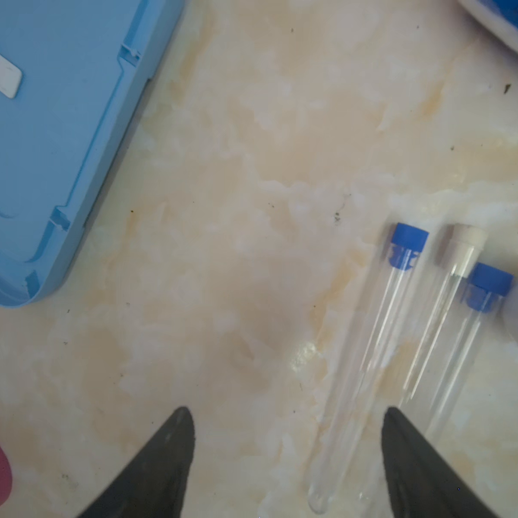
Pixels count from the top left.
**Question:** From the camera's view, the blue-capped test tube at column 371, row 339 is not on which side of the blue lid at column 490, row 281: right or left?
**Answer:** right

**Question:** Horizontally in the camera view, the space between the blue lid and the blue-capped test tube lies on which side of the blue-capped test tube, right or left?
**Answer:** right

